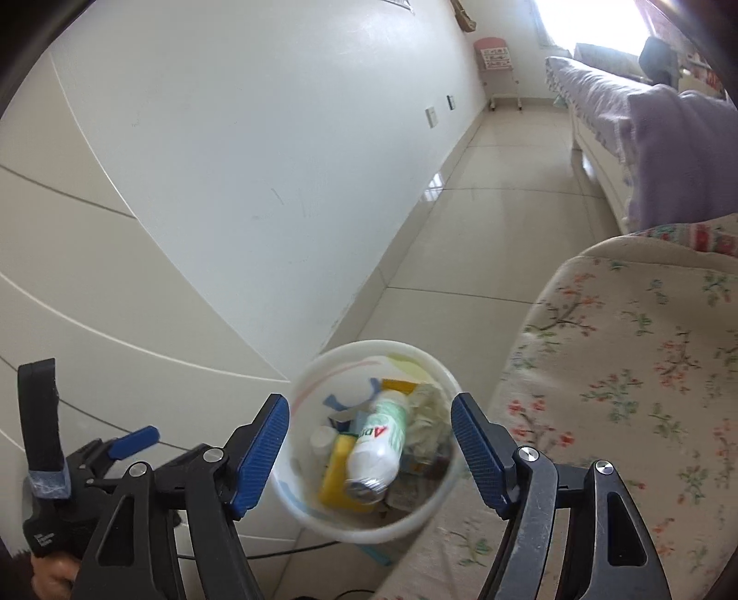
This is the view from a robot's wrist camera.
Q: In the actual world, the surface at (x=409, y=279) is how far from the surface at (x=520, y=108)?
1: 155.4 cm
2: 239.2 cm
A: 2
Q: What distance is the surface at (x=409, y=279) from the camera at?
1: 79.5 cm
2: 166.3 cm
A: 1
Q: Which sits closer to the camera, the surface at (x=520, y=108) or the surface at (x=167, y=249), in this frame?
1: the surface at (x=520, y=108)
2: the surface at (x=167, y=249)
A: 2
